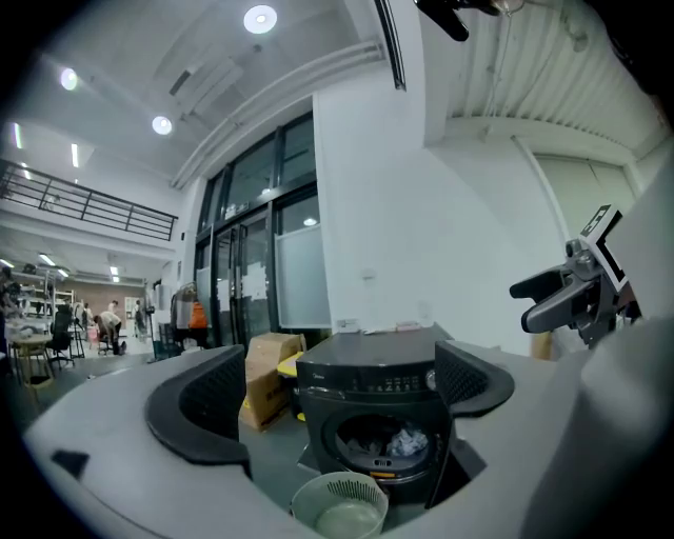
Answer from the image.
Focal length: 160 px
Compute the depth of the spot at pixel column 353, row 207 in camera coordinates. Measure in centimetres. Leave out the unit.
141.6

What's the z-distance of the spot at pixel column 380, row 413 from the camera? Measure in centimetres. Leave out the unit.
38.7

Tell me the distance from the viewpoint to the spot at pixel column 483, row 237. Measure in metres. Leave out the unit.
1.011

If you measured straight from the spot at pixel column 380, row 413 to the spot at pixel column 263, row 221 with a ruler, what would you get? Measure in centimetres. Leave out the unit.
256.4

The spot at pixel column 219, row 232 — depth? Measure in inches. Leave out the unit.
106.0

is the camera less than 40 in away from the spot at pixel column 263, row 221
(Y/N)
N

